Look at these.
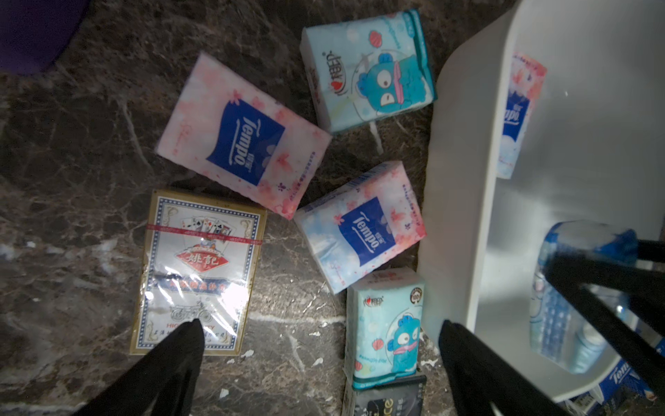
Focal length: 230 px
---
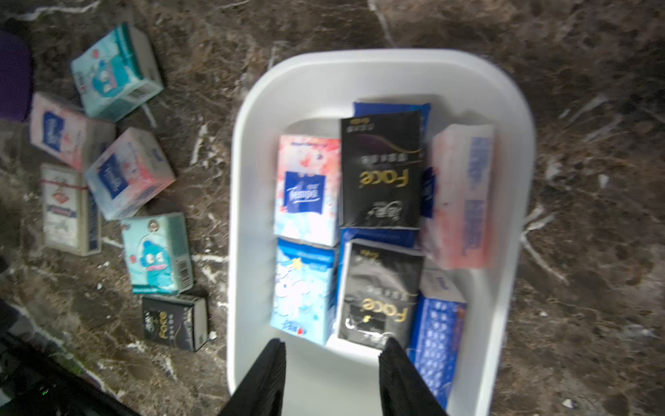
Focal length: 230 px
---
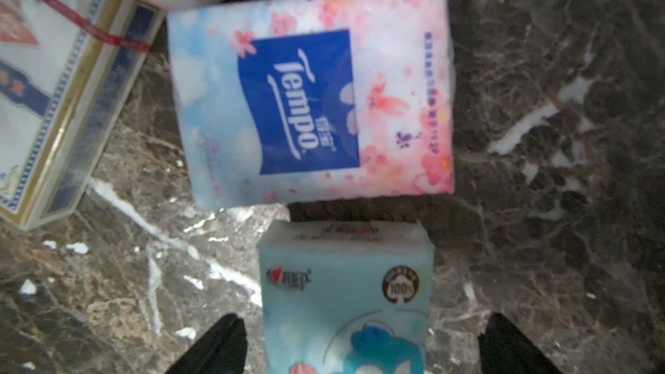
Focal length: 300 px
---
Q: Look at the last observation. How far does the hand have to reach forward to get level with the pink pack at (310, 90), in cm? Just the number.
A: 1.2
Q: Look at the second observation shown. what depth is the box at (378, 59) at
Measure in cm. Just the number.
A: 12.1
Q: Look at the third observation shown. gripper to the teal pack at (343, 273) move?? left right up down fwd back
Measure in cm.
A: 0.5 left / 2.2 up / 0.1 back
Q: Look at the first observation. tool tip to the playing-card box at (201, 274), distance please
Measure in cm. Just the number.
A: 8.0
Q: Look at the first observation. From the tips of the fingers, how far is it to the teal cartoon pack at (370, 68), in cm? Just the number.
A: 12.8
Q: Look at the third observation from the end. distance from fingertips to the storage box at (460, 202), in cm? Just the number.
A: 10.0
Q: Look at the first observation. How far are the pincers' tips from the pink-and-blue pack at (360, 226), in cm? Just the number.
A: 6.3
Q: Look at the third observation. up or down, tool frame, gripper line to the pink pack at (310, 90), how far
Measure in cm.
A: 6.8 up
